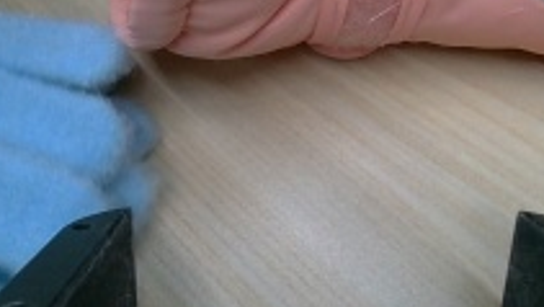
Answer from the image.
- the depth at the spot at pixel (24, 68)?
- 9.8 centimetres
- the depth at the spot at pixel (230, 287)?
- 10.8 centimetres
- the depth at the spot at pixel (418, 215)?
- 11.8 centimetres
